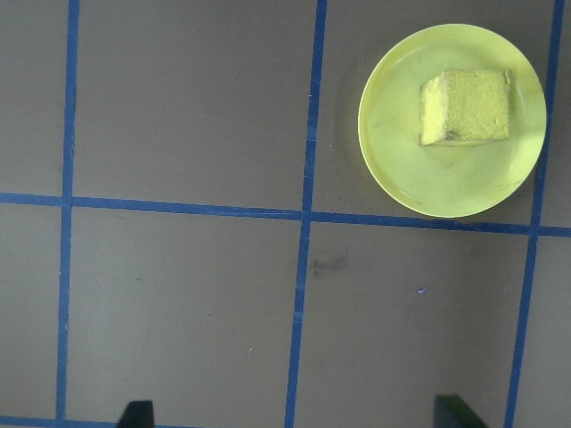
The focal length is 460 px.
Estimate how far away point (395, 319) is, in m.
0.485
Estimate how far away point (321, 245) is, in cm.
47.5
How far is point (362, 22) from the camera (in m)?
0.451
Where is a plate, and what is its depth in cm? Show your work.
Pixel: (437, 180)
Edges: (383, 188), (520, 52)
Apparent size = √((520 − 383)² + (188 − 52)²) = 193 px
Actual size ≈ 18.3 cm
Depth = focal length × actual size ÷ apparent size = 460 × 18.3 ÷ 193 = 43.6 cm
